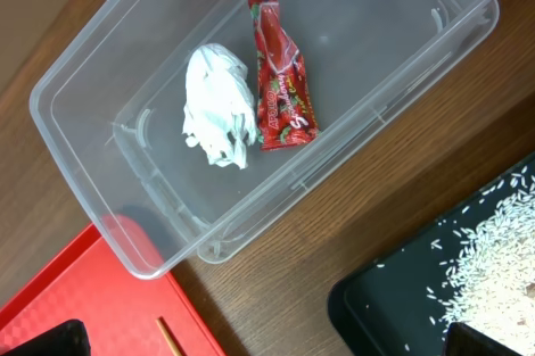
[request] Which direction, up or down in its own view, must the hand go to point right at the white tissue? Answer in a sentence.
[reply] For the jaws to point directly at the white tissue, the camera frame direction is up.
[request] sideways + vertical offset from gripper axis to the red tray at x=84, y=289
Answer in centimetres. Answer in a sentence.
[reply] It's 20 cm to the left and 18 cm down in the gripper's frame.
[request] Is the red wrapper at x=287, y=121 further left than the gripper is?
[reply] Nope.
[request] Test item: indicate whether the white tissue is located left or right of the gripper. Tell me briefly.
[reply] The white tissue is positioned to the gripper's left.
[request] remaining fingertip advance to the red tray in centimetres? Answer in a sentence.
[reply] The remaining forward travel before the fingers are even with the red tray is 25 cm.
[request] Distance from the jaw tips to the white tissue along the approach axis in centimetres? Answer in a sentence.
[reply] Depth-wise, along the approach, the white tissue lies in front of the fingers by 25 cm.
